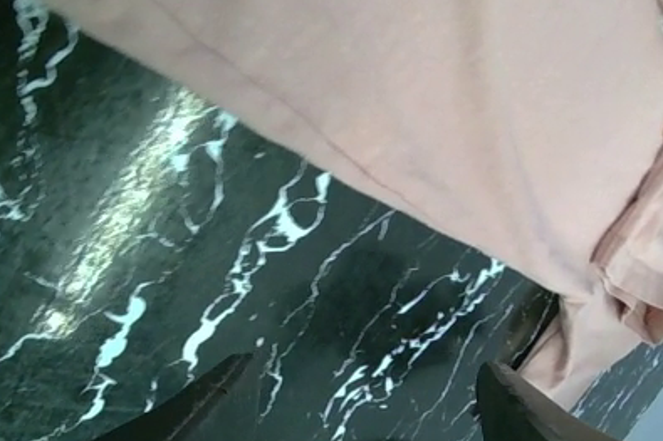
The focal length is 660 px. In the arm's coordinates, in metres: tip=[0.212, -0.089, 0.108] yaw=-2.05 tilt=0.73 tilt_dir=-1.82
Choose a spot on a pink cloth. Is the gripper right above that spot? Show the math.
Pink cloth: pixel (459, 42)
Spot straight below the gripper: (166, 189)
Gap right in the picture ≈ 0.123 m
Gap up in the picture ≈ 0.020 m
Picture right, in the arm's axes = (cos(yaw), sin(yaw)) = (cos(-2.05), sin(-2.05)) = (-0.461, -0.887)
Picture up, in the arm's axes = (-sin(yaw), cos(yaw)) = (0.887, -0.461)
Move = gap right × picture right + gap up × picture up = 0.123 × (-0.461, -0.887) + 0.020 × (0.887, -0.461) = (-0.039, -0.118) m
Target = tip + move = (0.212, -0.089) + (-0.039, -0.118) = (0.173, -0.207) m
Length of the move = √((-0.039)² + (-0.118)²) = 0.124 m
Lined up (within 0.02 m)? 0.124 ≥ 0.02, so no
